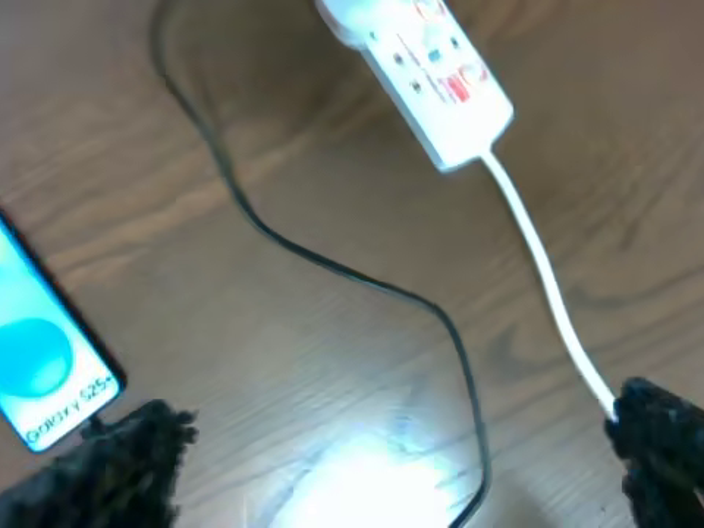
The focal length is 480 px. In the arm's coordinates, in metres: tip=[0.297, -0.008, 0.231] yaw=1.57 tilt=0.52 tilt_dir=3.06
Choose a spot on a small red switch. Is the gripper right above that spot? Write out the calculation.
Small red switch: pixel (461, 90)
Spot straight below the gripper: (367, 343)
Offset right in the picture: about 0.062 m
Offset up in the picture: about 0.173 m
Picture right, in the arm's axes = (cos(yaw), sin(yaw)) = (cos(1.57), sin(1.57)) = (0.001, 1.000)
Picture up, in the arm's axes = (-sin(yaw), cos(yaw)) = (-1.000, 0.001)
Move = offset right * picture right + offset up * picture up = 0.062 * (0.001, 1.000) + 0.173 * (-1.000, 0.001) = (-0.173, 0.062) m
New position = tip + move = (0.297, -0.008) + (-0.173, 0.062) = (0.124, 0.054) m
Distance to move = sqrt((-0.173)^2 + 0.062^2) = 0.184 m
Lined up (within 0.02 m)? 0.184 >= 0.02, so no
